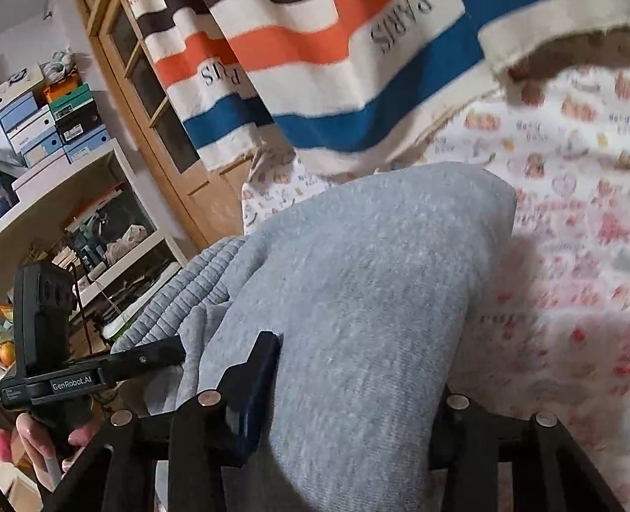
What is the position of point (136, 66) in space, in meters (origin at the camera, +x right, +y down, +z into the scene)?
(-0.777, -0.809, 0.971)

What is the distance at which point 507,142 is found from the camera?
0.316 metres

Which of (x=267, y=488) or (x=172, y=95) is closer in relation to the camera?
(x=267, y=488)

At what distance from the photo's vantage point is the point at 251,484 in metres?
0.068

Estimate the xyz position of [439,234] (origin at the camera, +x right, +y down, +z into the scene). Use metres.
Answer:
(0.050, -0.009, 0.117)

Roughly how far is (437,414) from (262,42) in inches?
17.68

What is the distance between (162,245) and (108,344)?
49.5cm

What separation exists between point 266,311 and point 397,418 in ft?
0.229

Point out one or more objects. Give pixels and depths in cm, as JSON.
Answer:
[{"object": "striped cloth", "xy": [334, 39], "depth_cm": 34.4}]

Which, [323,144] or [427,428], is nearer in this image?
[427,428]

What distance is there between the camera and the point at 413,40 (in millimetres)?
311

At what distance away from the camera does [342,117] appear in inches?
14.79

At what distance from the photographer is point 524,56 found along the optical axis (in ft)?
0.677

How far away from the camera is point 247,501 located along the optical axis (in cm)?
6.5

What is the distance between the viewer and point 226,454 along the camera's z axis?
6.4 centimetres

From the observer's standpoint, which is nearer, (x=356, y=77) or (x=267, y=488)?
(x=267, y=488)

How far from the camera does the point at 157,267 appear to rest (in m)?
1.213

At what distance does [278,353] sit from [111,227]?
1324 millimetres
